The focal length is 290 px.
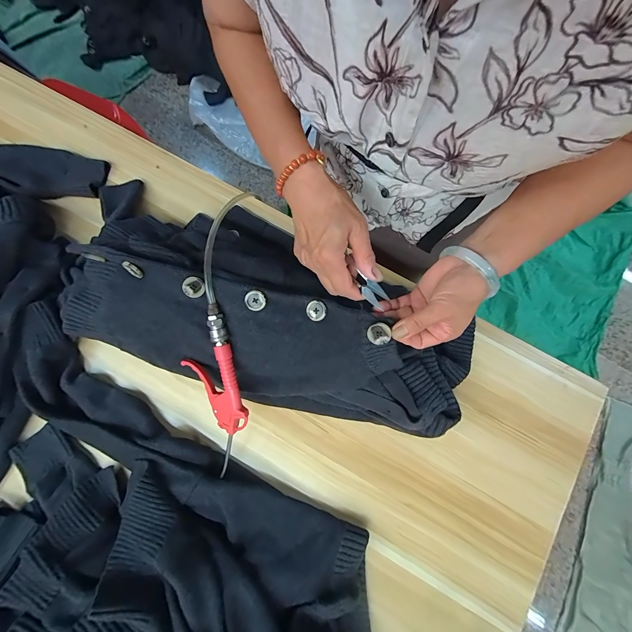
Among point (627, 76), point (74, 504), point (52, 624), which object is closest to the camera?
point (627, 76)

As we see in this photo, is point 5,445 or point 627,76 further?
point 5,445

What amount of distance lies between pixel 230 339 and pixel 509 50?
0.364 m

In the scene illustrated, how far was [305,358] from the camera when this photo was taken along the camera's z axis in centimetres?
37.9

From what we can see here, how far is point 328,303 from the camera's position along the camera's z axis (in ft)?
1.181

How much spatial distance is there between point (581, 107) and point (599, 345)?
1.428 m

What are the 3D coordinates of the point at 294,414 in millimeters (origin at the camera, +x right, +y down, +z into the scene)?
(-35, 162, 472)

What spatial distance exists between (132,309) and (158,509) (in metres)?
0.276

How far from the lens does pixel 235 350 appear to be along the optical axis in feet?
1.271

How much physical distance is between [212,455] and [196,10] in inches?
74.40

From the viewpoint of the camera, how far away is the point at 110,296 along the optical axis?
37.7 cm

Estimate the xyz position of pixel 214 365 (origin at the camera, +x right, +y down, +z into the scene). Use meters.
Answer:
(-0.145, 0.071, 0.409)

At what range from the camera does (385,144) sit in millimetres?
263

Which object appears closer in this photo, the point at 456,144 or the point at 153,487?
the point at 456,144

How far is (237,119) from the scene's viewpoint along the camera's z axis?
1402 millimetres

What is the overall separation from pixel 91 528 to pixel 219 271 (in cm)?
40.4

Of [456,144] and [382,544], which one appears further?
[382,544]

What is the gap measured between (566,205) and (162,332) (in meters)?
0.483

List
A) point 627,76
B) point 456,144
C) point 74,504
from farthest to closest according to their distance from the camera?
point 74,504 > point 456,144 > point 627,76

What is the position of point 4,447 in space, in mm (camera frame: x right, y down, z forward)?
(-482, 203, 443)

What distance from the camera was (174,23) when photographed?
1340mm

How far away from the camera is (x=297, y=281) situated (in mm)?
391

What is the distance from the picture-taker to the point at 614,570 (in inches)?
39.84
